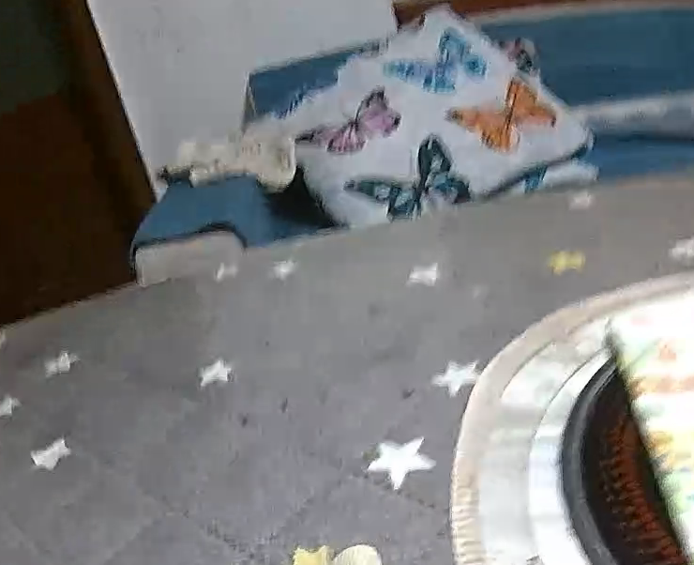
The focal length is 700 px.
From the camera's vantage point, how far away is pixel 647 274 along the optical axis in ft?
1.201

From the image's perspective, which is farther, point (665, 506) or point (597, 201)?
point (597, 201)

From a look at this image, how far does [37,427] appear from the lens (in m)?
0.374

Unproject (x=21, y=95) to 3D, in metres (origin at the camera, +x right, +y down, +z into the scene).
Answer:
(-1.022, -0.656, 2.038)

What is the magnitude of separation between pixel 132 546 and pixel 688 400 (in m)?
0.235

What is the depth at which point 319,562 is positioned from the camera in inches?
8.92

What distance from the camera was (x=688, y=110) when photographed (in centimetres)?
174.1

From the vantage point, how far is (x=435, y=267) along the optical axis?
17.07 inches

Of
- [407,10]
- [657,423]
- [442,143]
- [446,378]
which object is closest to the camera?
[657,423]

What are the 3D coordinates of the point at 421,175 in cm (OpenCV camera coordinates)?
(15.3, -22.6, 143.9)

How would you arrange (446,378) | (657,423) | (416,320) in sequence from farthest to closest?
(416,320) → (446,378) → (657,423)

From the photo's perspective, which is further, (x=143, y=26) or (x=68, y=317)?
(x=143, y=26)

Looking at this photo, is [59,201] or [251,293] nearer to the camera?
[251,293]

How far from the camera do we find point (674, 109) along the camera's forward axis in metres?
1.741

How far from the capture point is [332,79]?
63.84 inches

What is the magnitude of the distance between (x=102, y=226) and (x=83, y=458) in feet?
6.451

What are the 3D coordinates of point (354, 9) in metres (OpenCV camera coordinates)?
(0.024, -0.777, 1.868)

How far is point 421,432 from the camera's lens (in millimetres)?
283

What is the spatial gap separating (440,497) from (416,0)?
210.7 cm

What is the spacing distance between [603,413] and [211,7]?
6.017 ft

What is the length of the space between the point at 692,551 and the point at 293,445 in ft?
0.560

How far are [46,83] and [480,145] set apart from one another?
1388 mm

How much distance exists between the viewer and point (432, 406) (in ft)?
0.975
